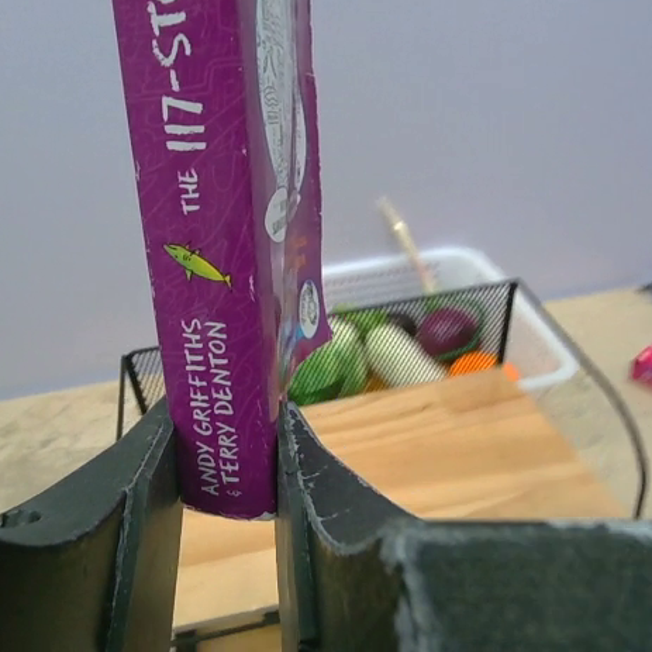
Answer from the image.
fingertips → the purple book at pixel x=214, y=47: 0.090 m
